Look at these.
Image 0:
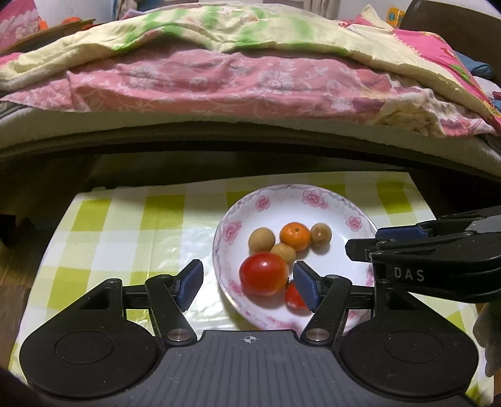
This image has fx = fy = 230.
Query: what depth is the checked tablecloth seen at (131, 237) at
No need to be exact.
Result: 259 millimetres
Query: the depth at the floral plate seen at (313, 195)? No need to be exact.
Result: 281 millimetres
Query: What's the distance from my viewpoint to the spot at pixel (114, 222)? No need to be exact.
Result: 271 millimetres
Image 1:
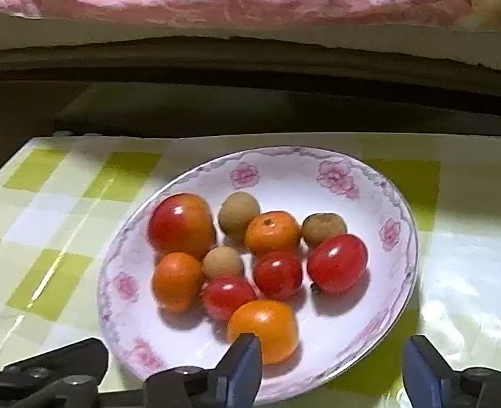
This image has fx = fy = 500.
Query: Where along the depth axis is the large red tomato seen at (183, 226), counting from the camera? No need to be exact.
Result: 295 millimetres
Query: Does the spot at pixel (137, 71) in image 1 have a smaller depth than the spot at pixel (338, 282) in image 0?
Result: no
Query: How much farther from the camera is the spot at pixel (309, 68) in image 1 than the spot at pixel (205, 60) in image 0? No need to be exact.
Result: 120 millimetres
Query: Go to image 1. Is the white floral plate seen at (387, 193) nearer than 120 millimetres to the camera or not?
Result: no
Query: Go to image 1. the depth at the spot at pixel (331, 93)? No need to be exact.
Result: 343 millimetres
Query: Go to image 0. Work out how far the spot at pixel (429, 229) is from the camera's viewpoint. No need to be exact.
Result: 148 millimetres
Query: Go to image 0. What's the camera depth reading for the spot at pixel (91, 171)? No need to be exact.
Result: 314 millimetres
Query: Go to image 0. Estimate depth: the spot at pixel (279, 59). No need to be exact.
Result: 247 millimetres
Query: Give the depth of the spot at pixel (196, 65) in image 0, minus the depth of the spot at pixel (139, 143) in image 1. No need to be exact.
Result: -213 millimetres
